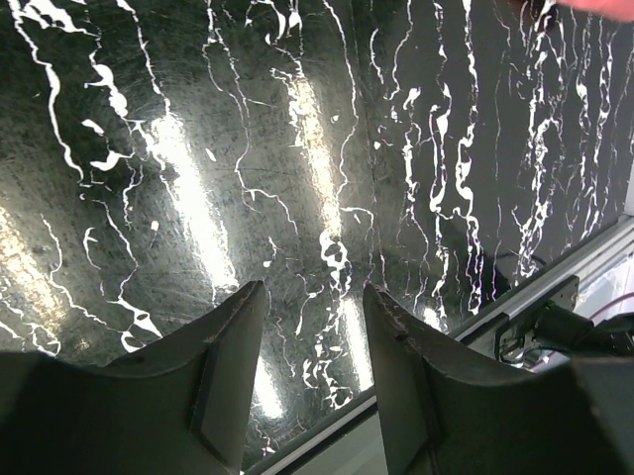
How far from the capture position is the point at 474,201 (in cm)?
42.2

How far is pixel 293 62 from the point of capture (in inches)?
10.59

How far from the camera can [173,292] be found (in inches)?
10.75

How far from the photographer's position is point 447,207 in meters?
0.402

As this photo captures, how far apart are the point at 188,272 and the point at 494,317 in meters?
0.427

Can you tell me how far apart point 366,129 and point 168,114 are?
0.509ft

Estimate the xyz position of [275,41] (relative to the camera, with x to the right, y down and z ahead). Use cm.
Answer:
(-2.9, -13.5, 25.8)

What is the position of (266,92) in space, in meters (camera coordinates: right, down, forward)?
(-0.036, -0.102, 0.265)

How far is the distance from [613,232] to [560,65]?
0.372 metres

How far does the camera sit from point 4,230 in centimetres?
21.1

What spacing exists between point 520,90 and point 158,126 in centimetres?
37.0

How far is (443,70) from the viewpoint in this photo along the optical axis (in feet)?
1.127

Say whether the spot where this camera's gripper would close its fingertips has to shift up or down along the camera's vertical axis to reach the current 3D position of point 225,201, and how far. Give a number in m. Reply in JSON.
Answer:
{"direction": "up", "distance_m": 0.047}

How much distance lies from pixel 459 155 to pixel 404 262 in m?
0.121

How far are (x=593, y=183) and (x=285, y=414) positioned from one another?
539 mm

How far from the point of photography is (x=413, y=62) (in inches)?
12.74

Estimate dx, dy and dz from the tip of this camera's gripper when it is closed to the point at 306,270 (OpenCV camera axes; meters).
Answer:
(-0.008, 0.006, 0.180)

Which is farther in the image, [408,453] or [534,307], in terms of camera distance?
[534,307]

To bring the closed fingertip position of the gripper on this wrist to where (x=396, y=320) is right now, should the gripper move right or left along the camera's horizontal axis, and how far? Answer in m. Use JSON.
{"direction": "right", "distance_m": 0.023}

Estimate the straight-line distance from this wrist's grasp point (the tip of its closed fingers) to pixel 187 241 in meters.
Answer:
0.149

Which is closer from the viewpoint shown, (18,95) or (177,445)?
(177,445)

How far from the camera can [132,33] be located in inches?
8.44

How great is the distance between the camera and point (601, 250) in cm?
64.9

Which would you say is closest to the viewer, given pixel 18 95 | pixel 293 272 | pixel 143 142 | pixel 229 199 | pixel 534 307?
pixel 18 95

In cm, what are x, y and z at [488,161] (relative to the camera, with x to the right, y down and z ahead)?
(18.5, -8.6, 41.6)

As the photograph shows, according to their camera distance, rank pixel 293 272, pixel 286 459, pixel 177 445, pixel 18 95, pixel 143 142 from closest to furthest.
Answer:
pixel 177 445
pixel 18 95
pixel 143 142
pixel 293 272
pixel 286 459

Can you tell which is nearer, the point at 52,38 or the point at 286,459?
the point at 52,38
